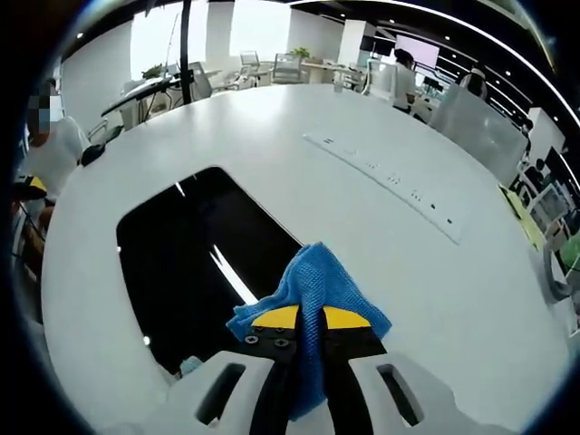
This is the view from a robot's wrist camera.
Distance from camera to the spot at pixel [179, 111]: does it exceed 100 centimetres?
no

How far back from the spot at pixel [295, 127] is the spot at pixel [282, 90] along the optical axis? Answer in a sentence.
Depth difference is 24.5 centimetres.

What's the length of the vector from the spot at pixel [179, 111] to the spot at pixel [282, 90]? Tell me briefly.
Just about 38.0 centimetres.

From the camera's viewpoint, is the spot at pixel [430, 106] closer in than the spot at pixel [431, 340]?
no

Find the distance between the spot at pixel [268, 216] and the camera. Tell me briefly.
Approximately 19.1 centimetres.

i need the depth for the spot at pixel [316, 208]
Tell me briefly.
Close to 21.2 centimetres.

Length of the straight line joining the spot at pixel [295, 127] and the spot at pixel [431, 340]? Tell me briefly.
About 40.3 centimetres.

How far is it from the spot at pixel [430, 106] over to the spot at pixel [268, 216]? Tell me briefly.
Just about 258.8 centimetres.

